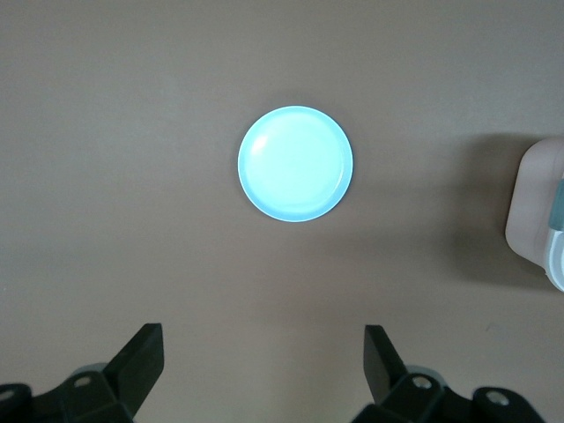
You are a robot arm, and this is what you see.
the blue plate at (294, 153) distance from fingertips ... 430 mm.
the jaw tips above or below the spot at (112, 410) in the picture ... Above.
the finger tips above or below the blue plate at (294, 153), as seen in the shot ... Below.
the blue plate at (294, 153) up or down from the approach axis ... Up.
